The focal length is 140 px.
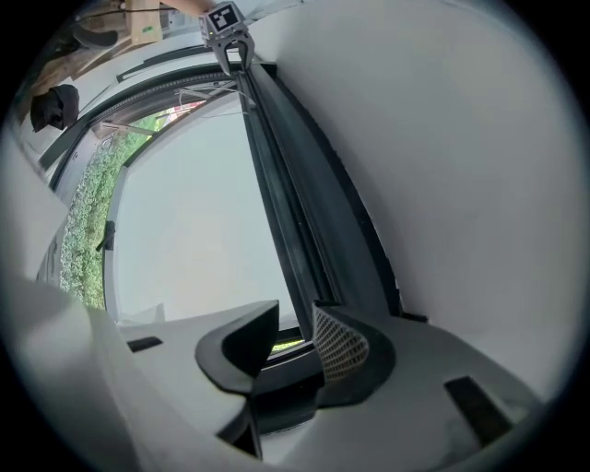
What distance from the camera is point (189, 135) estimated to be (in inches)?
15.73

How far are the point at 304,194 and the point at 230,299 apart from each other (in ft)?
0.81

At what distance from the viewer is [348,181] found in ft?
0.76

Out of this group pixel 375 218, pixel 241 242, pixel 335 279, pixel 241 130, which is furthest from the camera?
pixel 241 130

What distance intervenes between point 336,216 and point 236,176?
294 mm

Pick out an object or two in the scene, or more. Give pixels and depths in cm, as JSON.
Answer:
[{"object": "rail", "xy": [286, 183], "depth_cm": 17.8}]

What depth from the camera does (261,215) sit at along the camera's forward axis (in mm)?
303

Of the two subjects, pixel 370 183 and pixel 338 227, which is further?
pixel 370 183

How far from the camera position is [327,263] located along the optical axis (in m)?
0.15

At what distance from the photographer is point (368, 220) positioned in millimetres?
211

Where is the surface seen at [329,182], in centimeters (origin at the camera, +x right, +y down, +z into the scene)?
(4.5, -6.6, 17.3)

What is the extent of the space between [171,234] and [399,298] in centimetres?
53.2

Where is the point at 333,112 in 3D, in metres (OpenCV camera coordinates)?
(0.076, -0.241, 0.223)

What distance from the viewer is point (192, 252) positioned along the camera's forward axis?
0.29 meters

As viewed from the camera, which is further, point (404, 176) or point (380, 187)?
point (380, 187)

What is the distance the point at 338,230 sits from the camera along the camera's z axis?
15.7 centimetres

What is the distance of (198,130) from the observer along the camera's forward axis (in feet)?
1.31

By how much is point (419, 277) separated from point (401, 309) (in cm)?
6.5
